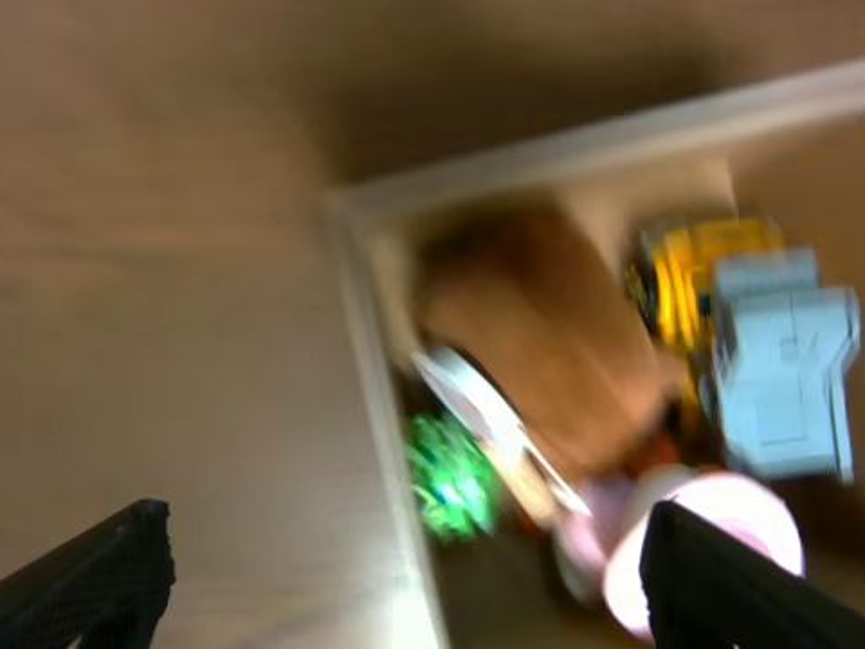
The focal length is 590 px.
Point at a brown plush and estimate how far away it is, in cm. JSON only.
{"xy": [523, 303], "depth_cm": 19.8}
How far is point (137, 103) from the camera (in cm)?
28.9
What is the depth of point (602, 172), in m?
0.203
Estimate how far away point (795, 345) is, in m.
0.205
